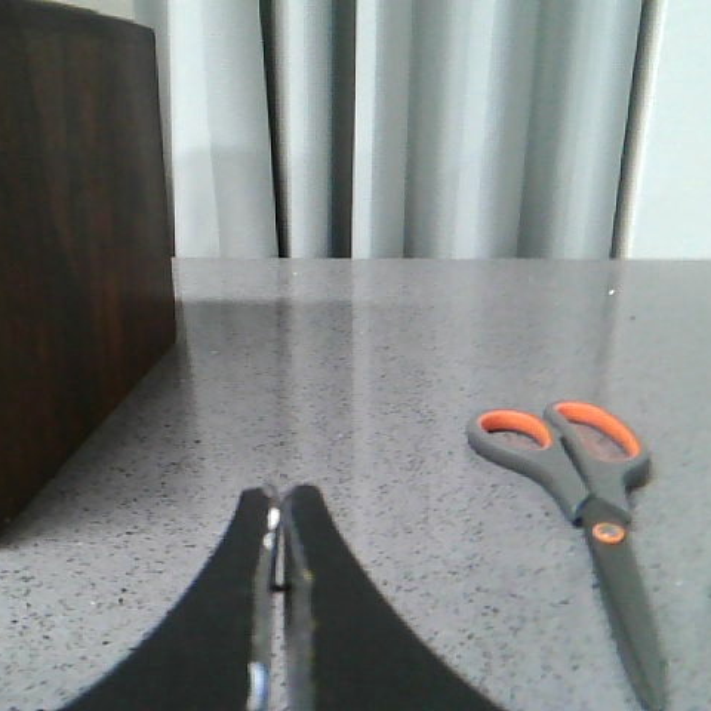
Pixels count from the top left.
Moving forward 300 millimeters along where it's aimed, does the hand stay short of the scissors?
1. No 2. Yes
1
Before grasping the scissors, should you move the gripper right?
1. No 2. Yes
2
